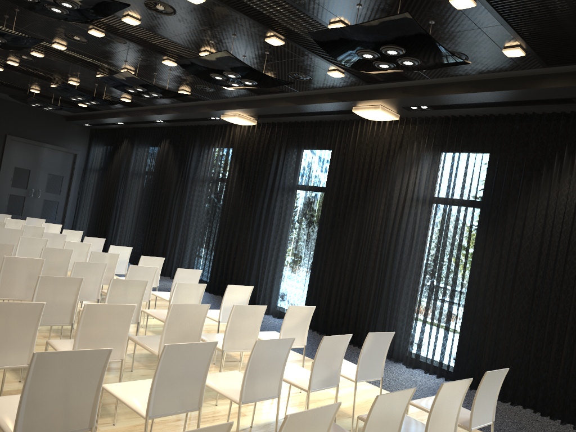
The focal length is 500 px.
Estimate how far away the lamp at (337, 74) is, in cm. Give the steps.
Edge pixels: (327, 73), (344, 74)
True size ≈ 22.1 cm
Size in the image = sqrt((344 - 327)^2 + (74 - 73)^2) = 17 px
Depth = focal length * true size / size in the image = 500 * 22.1 / 17 = 650.0 cm
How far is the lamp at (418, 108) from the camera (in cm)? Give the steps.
Edge pixels: (403, 107), (432, 107)
True size ≈ 39.1 cm
Size in the image = 432 - 403 = 29 px
Depth = focal length * true size / size in the image = 500 * 39.1 / 29 = 674.1 cm
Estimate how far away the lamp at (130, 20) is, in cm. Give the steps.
Edge pixels: (122, 16), (140, 23)
True size ≈ 22.4 cm
Size in the image = sqrt((140 - 122)^2 + (23 - 16)^2) = 19 px
Depth = focal length * true size / size in the image = 500 * 22.4 / 19 = 589.5 cm
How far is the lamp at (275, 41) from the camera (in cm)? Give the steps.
Edge pixels: (266, 36), (283, 44)
True size ≈ 21.7 cm
Size in the image = sqrt((283 - 266)^2 + (44 - 36)^2) = 19 px
Depth = focal length * true size / size in the image = 500 * 21.7 / 19 = 571.1 cm
